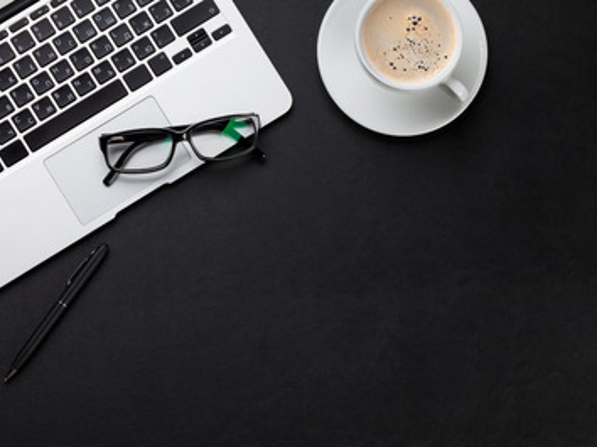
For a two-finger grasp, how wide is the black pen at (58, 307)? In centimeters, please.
1.0
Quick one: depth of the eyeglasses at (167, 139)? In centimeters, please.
103.0
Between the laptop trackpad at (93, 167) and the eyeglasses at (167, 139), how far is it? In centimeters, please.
6.6
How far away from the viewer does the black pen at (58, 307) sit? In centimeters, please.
104.8
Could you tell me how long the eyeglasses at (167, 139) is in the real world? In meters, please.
0.128
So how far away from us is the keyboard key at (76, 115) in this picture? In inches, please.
40.6
